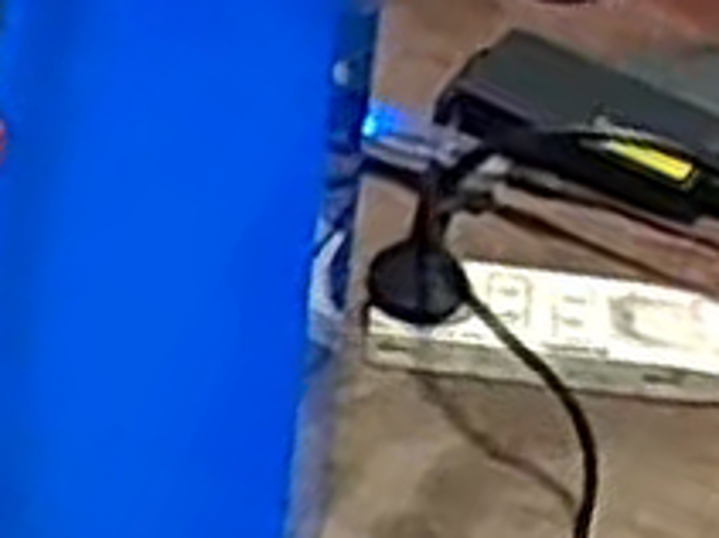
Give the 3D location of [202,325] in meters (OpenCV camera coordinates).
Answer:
(-0.049, 0.018, 0.697)

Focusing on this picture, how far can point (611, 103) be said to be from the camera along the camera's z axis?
35.04 inches

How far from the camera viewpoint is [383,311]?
32.06 inches

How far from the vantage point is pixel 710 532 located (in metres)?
0.768

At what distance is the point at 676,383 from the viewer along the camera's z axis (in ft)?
2.674

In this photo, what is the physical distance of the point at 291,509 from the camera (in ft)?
2.466

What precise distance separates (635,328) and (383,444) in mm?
108

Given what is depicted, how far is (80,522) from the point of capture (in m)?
0.746

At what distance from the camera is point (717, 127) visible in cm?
91.2

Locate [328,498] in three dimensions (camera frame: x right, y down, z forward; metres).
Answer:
(-0.010, 0.079, 0.758)

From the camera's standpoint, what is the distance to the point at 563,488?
0.774 m

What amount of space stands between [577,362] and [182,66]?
251 mm

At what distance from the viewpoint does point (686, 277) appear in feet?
2.875

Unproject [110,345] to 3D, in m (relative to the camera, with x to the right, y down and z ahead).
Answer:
(-0.077, 0.024, 0.695)
